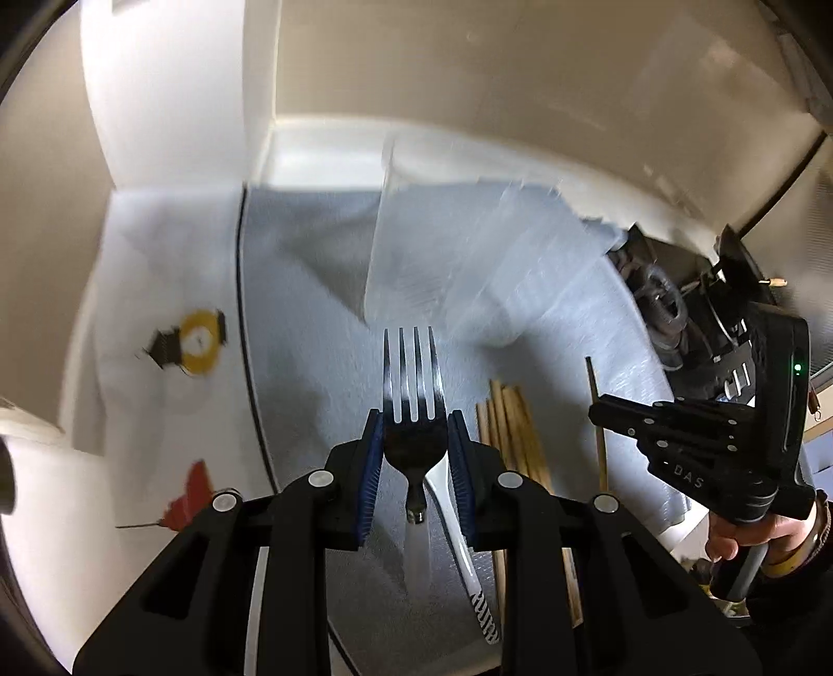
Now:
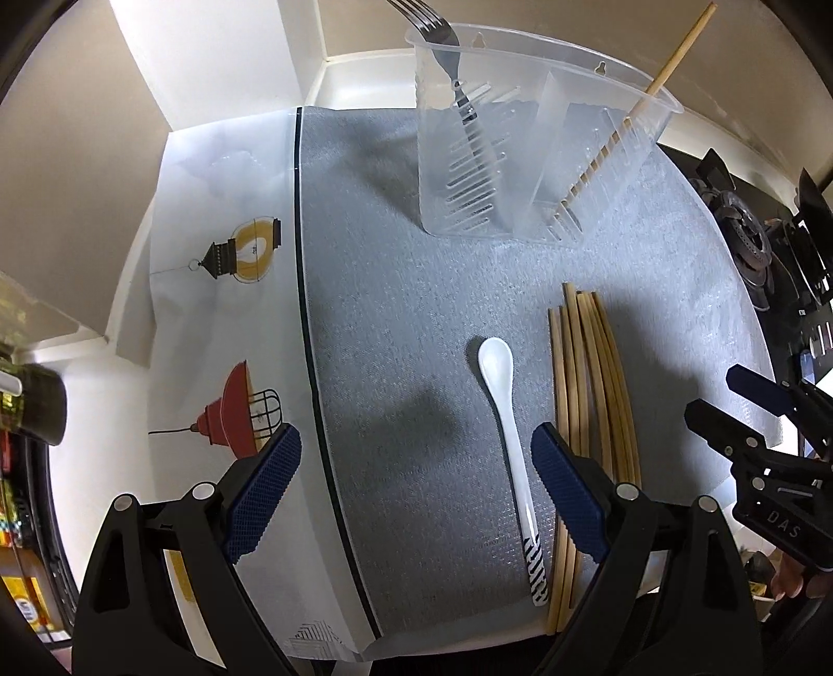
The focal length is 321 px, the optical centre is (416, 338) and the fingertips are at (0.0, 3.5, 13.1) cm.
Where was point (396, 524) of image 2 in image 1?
[361, 595]
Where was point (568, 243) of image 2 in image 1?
[497, 340]
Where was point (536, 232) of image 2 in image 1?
[470, 331]
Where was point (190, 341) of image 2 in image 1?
[142, 434]
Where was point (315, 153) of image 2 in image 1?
[258, 236]
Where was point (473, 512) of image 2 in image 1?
[424, 581]
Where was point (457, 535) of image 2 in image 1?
[413, 599]
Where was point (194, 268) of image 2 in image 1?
[140, 356]
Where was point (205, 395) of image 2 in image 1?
[166, 491]
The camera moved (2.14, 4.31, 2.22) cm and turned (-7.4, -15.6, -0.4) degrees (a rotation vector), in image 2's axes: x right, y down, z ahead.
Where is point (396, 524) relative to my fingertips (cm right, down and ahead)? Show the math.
In image 1: (361, 595)
Lens distortion: too large to triangulate
Estimated depth ~ 16.9 cm
Right of the camera ~ -1.2 cm
Down from the camera ~ 11.2 cm
Offset = (right, down, depth) - fingertips = (-1.2, 11.2, 16.9) - (0.0, 3.5, 13.1) = (-1.2, 7.7, 3.8) cm
If I closed now, would that point be between the fingertips? no
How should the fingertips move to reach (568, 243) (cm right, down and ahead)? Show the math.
In image 1: (497, 340)
Lens distortion: too large to triangulate
Estimated depth ~ 22.7 cm
Right of the camera ~ 12.2 cm
Down from the camera ~ -7.6 cm
Offset = (right, down, depth) - fingertips = (12.2, -7.6, 22.7) - (0.0, 3.5, 13.1) = (12.2, -11.1, 9.6) cm
If I closed now, would that point be between the fingertips? no
